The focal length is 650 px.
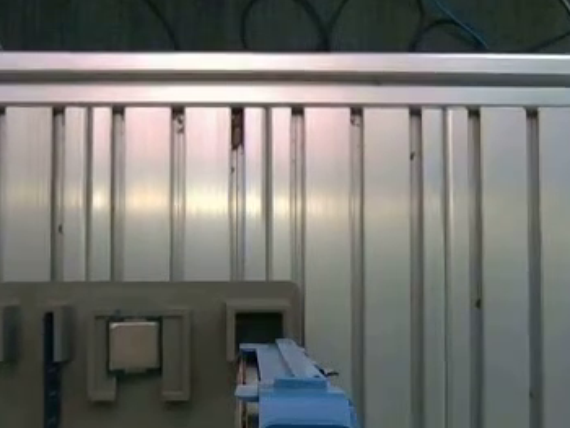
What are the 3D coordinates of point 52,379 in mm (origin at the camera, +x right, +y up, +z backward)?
(-145, -104, -390)

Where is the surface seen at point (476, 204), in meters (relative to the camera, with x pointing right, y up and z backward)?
(0.130, 0.006, -0.449)

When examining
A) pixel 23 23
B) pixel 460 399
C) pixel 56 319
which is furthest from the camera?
pixel 23 23

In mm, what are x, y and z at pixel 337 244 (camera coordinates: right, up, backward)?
(35, -21, -434)

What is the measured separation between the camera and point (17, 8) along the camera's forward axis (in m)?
1.287

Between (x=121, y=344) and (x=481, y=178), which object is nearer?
(x=121, y=344)

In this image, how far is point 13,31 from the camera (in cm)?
128.1

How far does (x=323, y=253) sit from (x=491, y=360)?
0.133 meters

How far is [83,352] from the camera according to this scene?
1.324 ft

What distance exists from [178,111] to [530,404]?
310 mm

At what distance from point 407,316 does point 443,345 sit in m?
0.031

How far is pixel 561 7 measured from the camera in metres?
1.369

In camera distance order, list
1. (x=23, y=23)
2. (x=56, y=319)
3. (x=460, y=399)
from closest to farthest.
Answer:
(x=56, y=319)
(x=460, y=399)
(x=23, y=23)

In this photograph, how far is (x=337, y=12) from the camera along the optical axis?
1.327 m

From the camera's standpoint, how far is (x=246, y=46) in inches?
51.44

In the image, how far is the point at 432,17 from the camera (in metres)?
1.342

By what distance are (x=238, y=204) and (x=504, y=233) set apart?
18.0 centimetres

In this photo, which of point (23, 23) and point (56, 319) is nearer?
point (56, 319)

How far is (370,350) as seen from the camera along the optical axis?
1.402ft

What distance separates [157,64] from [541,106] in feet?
0.858

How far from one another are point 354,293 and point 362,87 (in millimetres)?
139

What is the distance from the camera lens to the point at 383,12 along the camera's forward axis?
1.335 m
